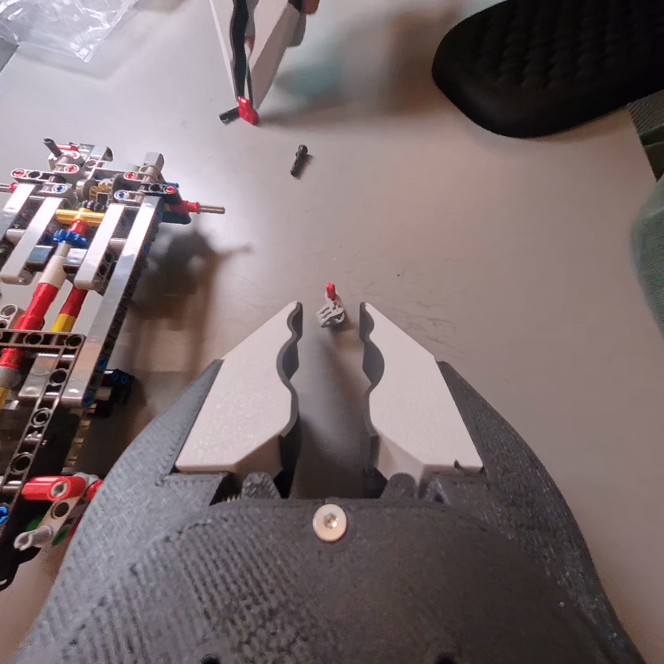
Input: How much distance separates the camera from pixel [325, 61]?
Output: 9.8 inches
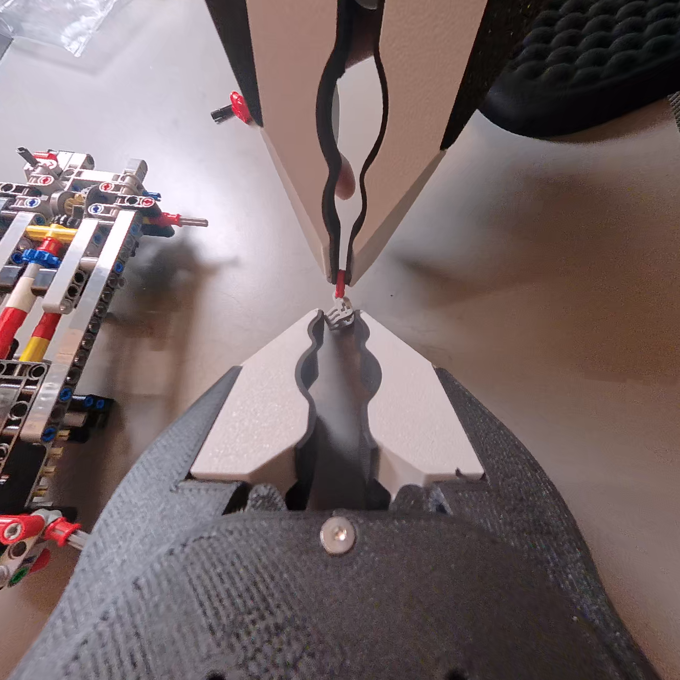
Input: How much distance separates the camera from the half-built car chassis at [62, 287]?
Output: 5.3 inches
